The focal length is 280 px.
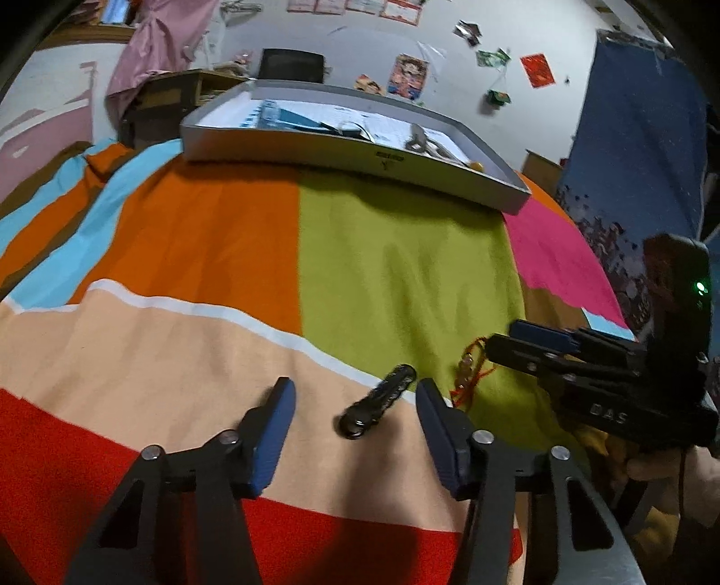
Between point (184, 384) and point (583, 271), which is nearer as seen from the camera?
point (184, 384)

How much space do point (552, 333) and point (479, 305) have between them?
0.225 feet

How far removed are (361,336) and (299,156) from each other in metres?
0.151

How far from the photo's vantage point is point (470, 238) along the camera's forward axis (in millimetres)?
240

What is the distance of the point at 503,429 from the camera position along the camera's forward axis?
14.9cm

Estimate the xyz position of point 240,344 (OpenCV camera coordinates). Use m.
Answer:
(-0.054, 0.014, 0.122)

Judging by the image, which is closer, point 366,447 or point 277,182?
point 366,447

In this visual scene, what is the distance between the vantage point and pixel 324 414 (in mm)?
120

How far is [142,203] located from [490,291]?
303 mm

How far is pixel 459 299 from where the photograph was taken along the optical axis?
21.0cm

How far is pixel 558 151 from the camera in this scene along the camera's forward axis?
1.789 m

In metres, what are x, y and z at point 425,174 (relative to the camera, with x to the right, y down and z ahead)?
(0.059, -0.118, 0.210)

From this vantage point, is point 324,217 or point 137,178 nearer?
point 324,217

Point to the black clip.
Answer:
(378, 403)

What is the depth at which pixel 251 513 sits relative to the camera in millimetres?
78

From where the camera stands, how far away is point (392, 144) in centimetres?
27.0

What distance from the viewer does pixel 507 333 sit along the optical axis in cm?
19.1

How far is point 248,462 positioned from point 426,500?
8.3cm
